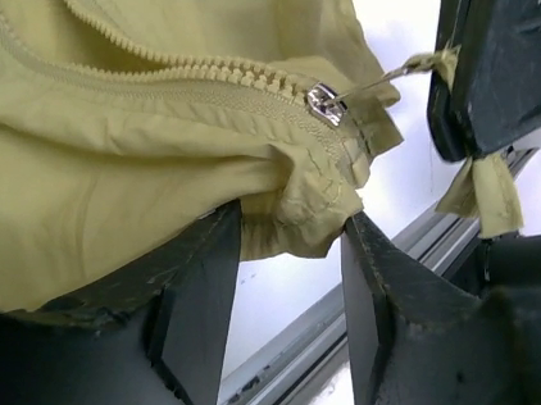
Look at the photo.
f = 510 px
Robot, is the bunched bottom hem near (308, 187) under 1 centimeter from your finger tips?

No.

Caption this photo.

Dark gripper fingers pinch a yellowish fabric item beside the end of its zipper.

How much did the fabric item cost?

Can't tell from the photo.

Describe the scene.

A yellowish fabric item with a matching zipper is bunched between two dark gripper fingers. At the right, another dark device holds a strip of similar cloth that leads to the metal zipper slider. Behind them are a white surface and a grey metal rail.

